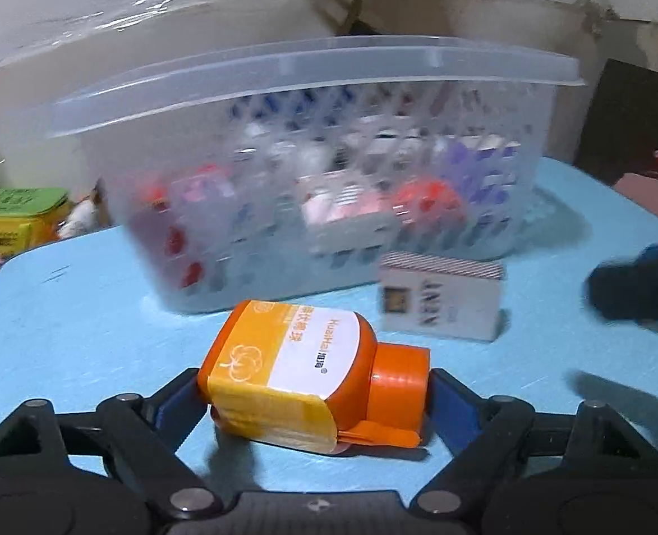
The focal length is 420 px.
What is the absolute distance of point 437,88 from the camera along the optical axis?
171mm

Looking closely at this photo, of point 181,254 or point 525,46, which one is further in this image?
point 525,46

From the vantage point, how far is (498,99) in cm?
18.4

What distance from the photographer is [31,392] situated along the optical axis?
0.174 meters

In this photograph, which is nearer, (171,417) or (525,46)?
(171,417)

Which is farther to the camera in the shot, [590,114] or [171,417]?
[590,114]

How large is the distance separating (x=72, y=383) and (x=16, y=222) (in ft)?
2.699

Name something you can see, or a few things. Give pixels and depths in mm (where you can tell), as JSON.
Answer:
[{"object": "small grey box", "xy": [437, 301], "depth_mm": 186}, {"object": "clear perforated basket", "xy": [314, 174]}, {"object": "orange bottle", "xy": [308, 370], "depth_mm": 133}, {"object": "light blue tabletop", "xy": [79, 331], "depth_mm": 216}]

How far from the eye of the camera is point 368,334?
144 mm

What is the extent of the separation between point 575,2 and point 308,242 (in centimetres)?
129.3

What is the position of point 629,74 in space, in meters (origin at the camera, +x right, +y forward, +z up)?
(0.891, 0.901, 0.575)

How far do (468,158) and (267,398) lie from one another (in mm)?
154

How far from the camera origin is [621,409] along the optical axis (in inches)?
5.77

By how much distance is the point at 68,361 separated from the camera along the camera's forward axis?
0.195 m

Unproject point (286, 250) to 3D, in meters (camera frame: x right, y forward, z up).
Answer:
(-0.022, 0.212, 0.009)

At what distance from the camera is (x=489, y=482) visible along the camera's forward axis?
0.062 meters

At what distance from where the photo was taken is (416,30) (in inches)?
35.59

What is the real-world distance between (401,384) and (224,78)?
0.418ft
